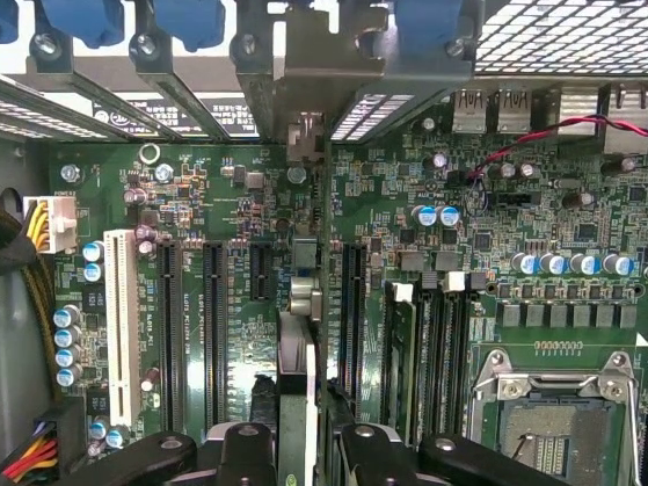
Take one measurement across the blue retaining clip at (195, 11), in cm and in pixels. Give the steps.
True span ≈ 1.2 cm
Edge pixels: (155, 11), (225, 11)
Span in the image = 225 − 155 = 70 px
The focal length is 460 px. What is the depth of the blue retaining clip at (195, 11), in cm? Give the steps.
Depth = focal length × true span / span in the image = 460 × 1.2 / 70 = 7.9 cm
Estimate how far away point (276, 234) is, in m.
0.202
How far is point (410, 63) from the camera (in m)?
0.089
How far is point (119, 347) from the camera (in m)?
0.199
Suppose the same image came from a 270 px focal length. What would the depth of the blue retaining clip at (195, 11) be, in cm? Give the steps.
Depth = focal length × true span / span in the image = 270 × 1.2 / 70 = 4.6 cm
